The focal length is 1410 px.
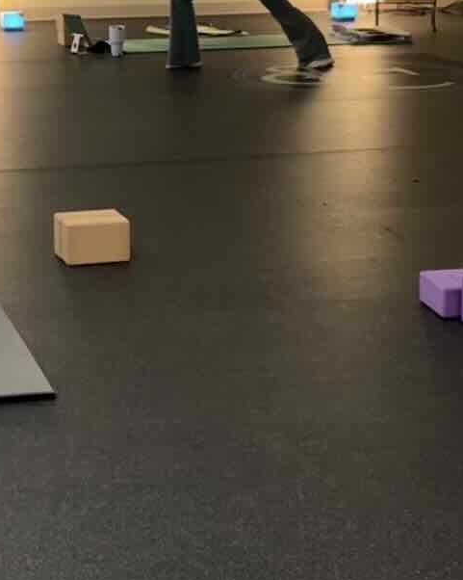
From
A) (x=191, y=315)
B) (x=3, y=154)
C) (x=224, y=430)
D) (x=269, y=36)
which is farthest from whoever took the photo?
(x=269, y=36)

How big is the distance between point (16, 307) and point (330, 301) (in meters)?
0.97

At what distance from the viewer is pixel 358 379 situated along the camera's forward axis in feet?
12.5

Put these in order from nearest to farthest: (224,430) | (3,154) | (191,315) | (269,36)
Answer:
(224,430)
(191,315)
(3,154)
(269,36)

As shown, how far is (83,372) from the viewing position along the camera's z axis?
382cm

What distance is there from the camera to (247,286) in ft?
15.0

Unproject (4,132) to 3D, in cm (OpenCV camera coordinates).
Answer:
(-111, -76, 679)

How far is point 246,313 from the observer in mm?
4303

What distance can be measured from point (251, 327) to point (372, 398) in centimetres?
62

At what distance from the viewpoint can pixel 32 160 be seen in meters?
6.22

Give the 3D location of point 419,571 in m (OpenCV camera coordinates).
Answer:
(0.36, 0.54, 2.83)

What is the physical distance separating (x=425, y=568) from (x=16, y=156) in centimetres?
387

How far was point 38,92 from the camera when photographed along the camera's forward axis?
7.88 meters

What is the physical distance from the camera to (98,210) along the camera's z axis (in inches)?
201

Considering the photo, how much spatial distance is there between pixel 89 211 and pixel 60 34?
5019mm

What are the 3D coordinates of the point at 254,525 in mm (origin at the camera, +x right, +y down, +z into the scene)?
(46, 486, 3005)

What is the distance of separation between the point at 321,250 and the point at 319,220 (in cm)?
40

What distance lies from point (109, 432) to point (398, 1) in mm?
8877

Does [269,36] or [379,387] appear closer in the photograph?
[379,387]

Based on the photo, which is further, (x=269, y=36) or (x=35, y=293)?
(x=269, y=36)

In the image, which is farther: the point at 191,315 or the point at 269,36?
the point at 269,36

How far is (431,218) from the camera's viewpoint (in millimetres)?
5339

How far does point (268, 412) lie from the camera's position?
141 inches
